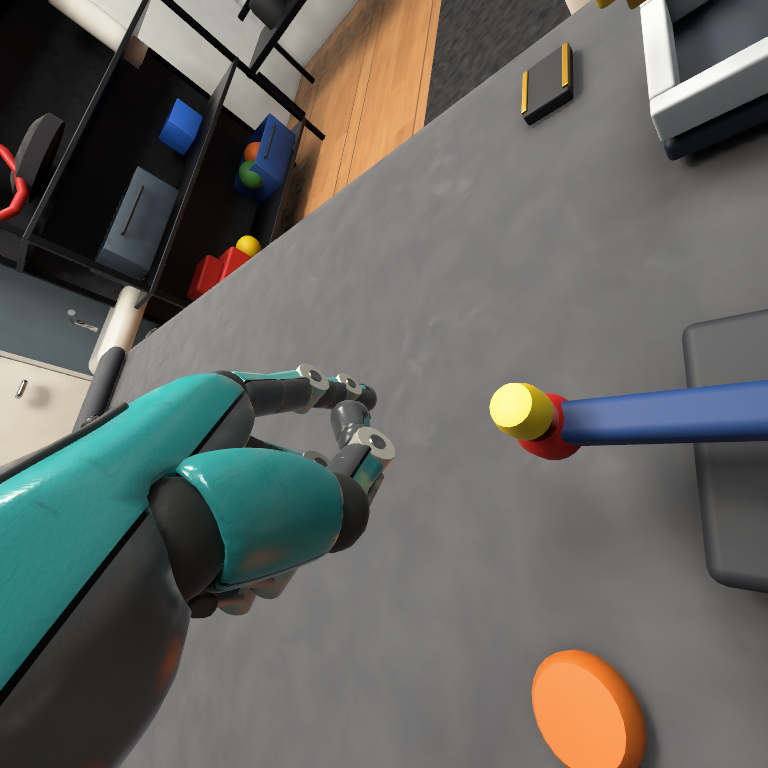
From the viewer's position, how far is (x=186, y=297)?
2657 millimetres

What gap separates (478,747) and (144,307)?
8.831ft

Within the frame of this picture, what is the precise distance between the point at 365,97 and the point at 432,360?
10.433 feet

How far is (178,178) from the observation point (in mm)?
2728

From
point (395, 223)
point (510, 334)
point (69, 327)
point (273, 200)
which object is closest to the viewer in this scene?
point (510, 334)

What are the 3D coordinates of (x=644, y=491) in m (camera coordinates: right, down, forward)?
(0.130, 0.054, 0.203)

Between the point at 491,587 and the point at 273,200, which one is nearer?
the point at 491,587

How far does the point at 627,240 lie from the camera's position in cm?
25.1

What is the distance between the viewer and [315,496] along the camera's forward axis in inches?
2.56

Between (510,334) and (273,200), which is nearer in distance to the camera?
(510,334)

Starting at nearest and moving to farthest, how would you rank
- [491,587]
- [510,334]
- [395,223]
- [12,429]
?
[491,587]
[510,334]
[395,223]
[12,429]

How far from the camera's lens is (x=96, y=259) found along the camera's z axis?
89.52 inches

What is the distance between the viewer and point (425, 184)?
1.408 feet

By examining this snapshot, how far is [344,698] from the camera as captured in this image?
0.958 ft

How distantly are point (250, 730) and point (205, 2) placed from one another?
5.054 metres

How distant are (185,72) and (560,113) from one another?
4.199 m

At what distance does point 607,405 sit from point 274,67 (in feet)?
16.648

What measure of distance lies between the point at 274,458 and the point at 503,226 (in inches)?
12.64

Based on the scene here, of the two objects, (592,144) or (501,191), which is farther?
(501,191)

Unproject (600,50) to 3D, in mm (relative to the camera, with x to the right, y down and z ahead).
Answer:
(169, -260, 316)

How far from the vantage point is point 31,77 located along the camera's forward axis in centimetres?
223.2

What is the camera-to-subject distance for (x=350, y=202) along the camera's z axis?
543 millimetres

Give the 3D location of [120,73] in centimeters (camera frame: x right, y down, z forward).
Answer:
(-166.6, -196.3, 256.0)
